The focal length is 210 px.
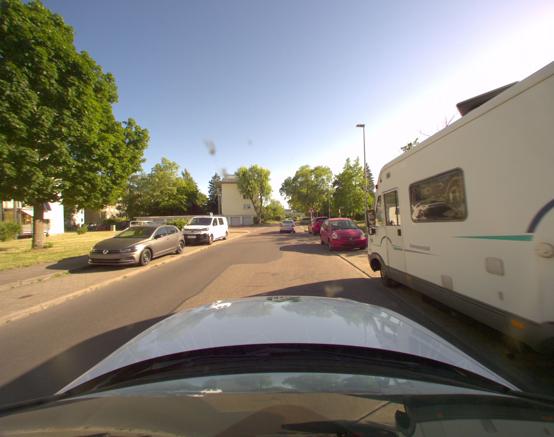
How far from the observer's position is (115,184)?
11.8 m

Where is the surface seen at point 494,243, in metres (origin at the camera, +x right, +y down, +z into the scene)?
(2.10, 0.25, 2.04)

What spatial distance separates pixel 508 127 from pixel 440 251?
154cm

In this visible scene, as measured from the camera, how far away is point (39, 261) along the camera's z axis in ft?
25.1

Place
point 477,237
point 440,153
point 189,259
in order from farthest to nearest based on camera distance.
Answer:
point 189,259
point 440,153
point 477,237

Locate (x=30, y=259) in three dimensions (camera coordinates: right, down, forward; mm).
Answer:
(-9734, 1626, 8059)

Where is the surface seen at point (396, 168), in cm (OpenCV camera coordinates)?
(204, -85, 366)

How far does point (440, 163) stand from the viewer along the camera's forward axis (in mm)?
2654

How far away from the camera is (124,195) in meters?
14.0

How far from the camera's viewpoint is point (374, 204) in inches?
181

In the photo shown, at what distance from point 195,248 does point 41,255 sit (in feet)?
20.5

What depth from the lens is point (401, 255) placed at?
145 inches

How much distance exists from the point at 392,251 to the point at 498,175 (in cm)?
231

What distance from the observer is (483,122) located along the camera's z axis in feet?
6.80

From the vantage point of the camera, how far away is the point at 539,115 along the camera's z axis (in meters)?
1.62

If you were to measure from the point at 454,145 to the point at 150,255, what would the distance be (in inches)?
359

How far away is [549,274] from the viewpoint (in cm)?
162

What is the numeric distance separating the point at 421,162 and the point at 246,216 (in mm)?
51368

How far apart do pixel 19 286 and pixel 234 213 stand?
5375 centimetres

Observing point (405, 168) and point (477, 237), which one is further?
point (405, 168)

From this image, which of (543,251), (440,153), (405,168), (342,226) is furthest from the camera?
(342,226)

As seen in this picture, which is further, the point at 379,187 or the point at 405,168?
the point at 379,187
